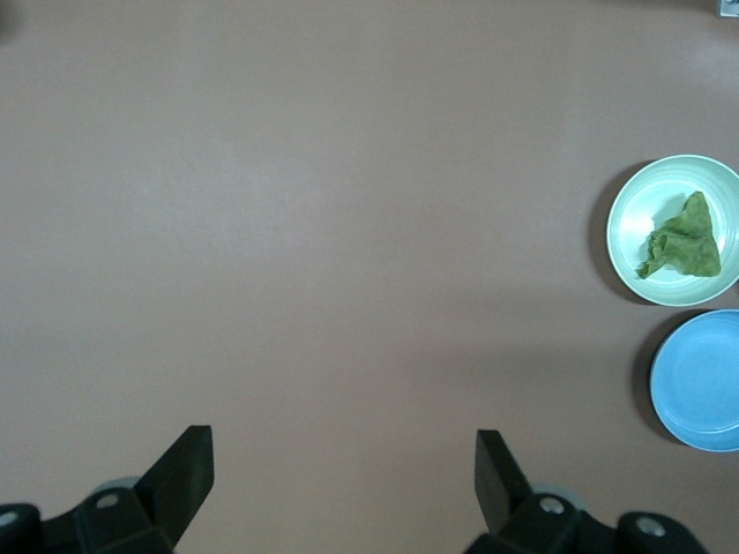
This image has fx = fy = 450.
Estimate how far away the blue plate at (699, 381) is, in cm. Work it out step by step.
Physical size ≈ 18.0 cm
Edge pixels: (693, 317), (693, 447)
Apparent size = 447 - 317 = 130 px
Depth = focal length * physical size / apparent size = 450 * 18.0 / 130 = 62.3 cm
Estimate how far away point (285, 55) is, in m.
0.591
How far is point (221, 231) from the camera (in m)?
0.610
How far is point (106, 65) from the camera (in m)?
0.593
